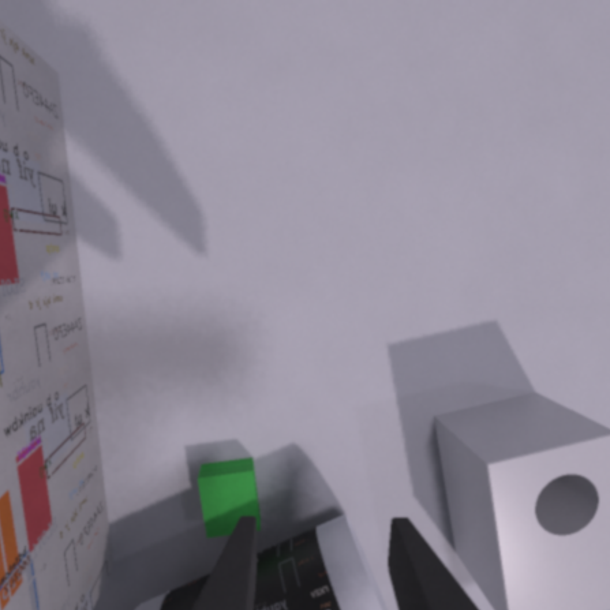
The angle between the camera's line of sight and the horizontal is 81°.
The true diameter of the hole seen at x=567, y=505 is 2.7 cm.
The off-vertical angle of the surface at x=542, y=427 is 0°.
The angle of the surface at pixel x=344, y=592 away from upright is 50°.
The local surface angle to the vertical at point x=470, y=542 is 0°.
